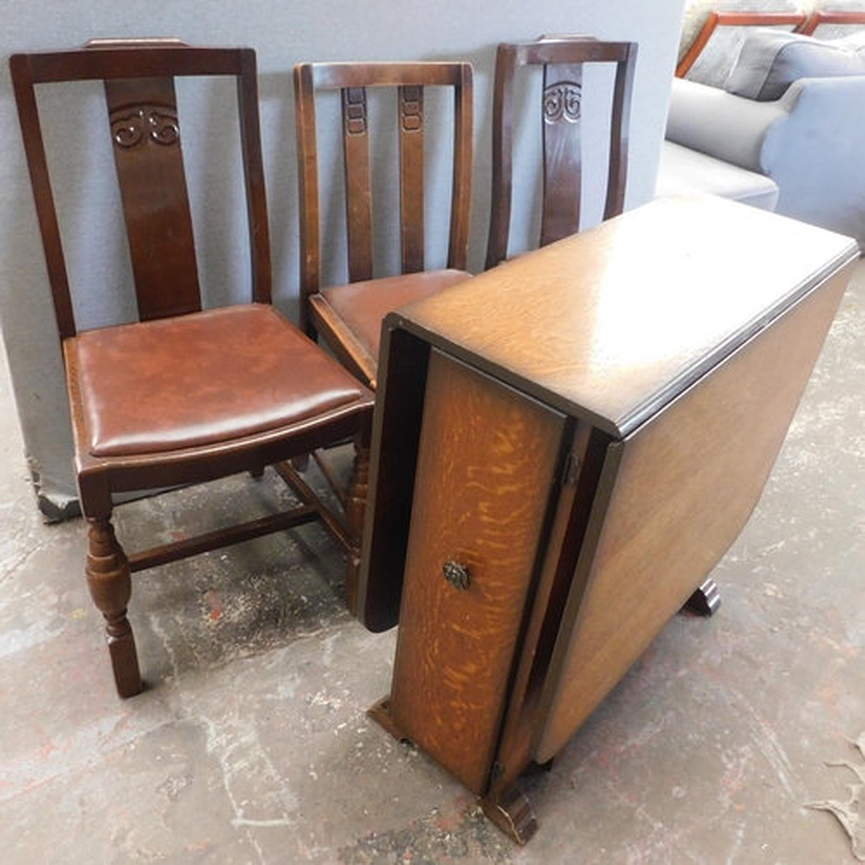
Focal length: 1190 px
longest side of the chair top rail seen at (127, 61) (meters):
0.38
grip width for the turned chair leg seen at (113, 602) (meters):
0.05
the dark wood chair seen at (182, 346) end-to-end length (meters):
1.02
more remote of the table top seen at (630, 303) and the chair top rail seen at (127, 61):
chair top rail
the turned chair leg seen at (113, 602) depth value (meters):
1.84
